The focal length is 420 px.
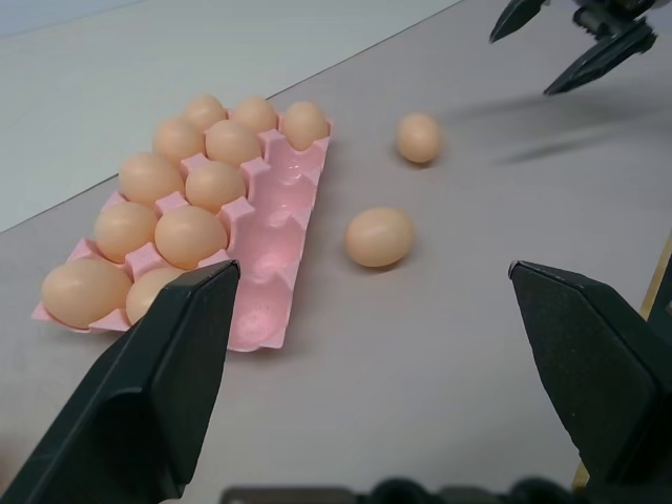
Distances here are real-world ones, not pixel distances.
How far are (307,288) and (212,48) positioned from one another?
1.357 ft

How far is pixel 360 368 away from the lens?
226 millimetres

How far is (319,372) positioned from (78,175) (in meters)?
0.272

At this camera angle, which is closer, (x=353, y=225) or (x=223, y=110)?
(x=353, y=225)

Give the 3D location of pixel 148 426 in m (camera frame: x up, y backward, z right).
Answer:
(-0.026, -0.061, -0.028)

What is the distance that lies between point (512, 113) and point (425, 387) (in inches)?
12.49

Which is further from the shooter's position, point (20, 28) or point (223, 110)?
point (20, 28)

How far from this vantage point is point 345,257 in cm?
28.3

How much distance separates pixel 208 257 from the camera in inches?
9.48

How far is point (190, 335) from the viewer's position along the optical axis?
0.231 ft

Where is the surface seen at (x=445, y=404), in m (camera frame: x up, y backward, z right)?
(-0.078, -0.212, 0.056)

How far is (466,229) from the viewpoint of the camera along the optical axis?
11.81 inches

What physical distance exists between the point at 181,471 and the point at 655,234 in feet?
1.145

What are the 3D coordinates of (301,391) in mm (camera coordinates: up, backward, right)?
(-73, -217, -18)

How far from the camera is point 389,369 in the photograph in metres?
0.226

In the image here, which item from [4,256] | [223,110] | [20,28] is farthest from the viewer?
[20,28]

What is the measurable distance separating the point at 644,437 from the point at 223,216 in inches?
9.46

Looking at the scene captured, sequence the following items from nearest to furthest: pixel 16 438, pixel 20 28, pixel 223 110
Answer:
pixel 16 438
pixel 223 110
pixel 20 28

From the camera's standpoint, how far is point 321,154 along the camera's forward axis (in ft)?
1.018

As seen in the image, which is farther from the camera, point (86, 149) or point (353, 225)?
point (86, 149)

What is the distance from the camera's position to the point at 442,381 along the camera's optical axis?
0.722ft

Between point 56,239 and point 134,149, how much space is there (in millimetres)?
117

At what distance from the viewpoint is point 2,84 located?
457 mm
